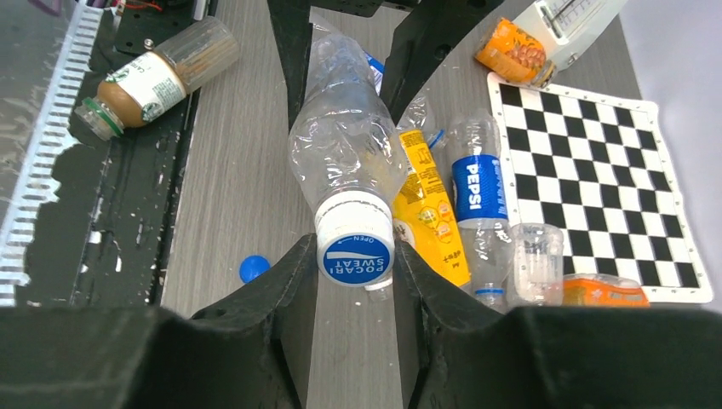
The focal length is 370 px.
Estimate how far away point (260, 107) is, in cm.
43.0
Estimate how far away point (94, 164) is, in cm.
35.8
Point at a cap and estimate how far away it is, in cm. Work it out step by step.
Location: (354, 230)
Edge pixels: (352, 190), (357, 286)
Span in pixels = sqrt((357 - 352)**2 + (286 - 190)**2) = 96 px
Actual span ~ 3.7 cm
Distance from the camera = focal length * actual span / span in pixels = 370 * 3.7 / 96 = 14.3 cm
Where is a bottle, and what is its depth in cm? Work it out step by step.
Location: (157, 80)
Edge pixels: (88, 126), (229, 32)
Span in pixels = sqrt((229 - 88)**2 + (126 - 32)**2) = 169 px
Actual span ~ 16.8 cm
Distance from the camera = focal length * actual span / span in pixels = 370 * 16.8 / 169 = 36.8 cm
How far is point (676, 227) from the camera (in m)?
0.558
